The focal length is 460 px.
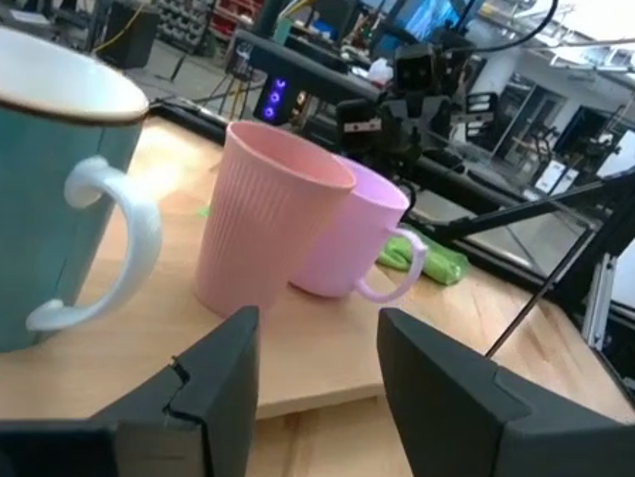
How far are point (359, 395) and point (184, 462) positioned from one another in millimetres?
250

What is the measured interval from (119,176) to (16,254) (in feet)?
0.166

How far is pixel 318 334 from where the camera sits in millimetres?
318

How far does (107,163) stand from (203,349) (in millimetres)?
115

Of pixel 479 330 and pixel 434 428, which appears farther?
pixel 479 330

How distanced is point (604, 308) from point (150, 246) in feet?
2.688

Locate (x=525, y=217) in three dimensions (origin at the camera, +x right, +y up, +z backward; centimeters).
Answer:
(35.3, 3.5, -81.6)

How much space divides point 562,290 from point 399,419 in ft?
2.867

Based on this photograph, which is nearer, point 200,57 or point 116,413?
point 116,413

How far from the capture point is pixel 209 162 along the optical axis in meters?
0.778

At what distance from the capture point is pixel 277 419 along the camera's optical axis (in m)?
0.252

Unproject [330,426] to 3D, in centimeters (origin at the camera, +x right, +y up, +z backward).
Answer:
(0.7, -10.8, -26.4)

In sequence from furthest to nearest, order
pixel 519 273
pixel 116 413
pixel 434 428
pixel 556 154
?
pixel 556 154
pixel 519 273
pixel 434 428
pixel 116 413

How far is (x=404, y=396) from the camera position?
3.58 inches

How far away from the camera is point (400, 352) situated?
9.3cm

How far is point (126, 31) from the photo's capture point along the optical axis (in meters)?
3.922

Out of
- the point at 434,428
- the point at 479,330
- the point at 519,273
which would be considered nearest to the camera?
the point at 434,428

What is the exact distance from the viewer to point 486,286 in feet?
2.607

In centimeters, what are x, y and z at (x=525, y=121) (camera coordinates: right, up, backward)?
(179.6, 101.7, -416.0)

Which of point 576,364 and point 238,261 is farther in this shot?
point 576,364

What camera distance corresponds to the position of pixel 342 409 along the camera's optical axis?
280mm

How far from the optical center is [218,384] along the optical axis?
0.067 m

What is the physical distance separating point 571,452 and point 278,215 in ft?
0.734
